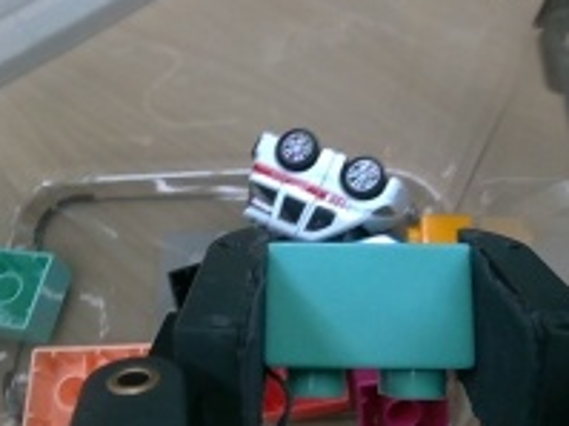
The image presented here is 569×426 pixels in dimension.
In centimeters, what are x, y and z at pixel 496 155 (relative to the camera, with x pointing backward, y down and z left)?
(-21.2, -2.0, -7.3)

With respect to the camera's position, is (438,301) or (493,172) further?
(493,172)

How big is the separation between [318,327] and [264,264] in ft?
0.04

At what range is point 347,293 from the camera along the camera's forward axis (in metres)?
0.09

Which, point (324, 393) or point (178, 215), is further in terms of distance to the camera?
point (178, 215)

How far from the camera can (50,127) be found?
0.31 m

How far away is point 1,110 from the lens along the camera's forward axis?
1.047 feet

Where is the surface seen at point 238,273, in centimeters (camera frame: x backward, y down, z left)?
(-8.6, 0.8, 0.6)

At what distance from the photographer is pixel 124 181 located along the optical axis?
0.29m

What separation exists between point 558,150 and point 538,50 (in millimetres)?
33

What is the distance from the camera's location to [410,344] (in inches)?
3.46

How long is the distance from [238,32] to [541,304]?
0.929 ft

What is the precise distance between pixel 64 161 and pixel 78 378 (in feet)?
0.39

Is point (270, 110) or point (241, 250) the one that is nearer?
point (241, 250)

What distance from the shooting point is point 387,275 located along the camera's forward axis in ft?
0.30

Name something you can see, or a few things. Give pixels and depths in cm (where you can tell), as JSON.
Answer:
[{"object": "green brick", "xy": [10, 290], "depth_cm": 24.8}, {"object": "orange brick", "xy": [55, 390], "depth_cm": 22.5}, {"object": "white toy car", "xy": [321, 187], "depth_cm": 23.4}, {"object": "magenta brick", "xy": [404, 415]}, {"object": "teal brick", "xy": [367, 307], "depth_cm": 9.0}]

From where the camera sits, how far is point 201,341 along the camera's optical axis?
72 millimetres

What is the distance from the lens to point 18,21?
0.34 meters
